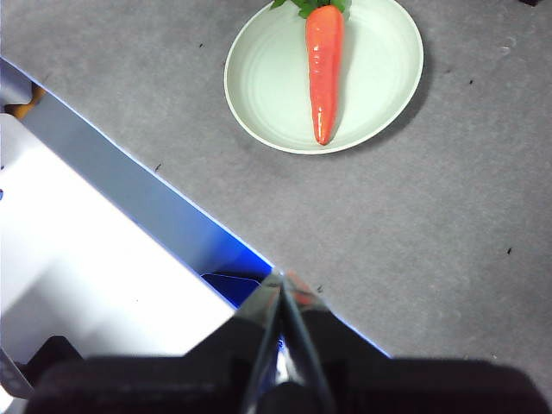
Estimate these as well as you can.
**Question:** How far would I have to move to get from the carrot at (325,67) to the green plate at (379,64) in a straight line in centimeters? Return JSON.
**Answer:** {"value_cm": 6.2}

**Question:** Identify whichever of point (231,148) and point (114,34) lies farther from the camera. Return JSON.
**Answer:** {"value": "point (114,34)"}

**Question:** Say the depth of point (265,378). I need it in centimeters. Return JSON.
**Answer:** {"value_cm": 9.7}

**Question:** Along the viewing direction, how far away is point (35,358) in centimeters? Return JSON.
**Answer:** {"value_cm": 38.9}

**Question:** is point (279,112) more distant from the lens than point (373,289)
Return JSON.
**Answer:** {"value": true}

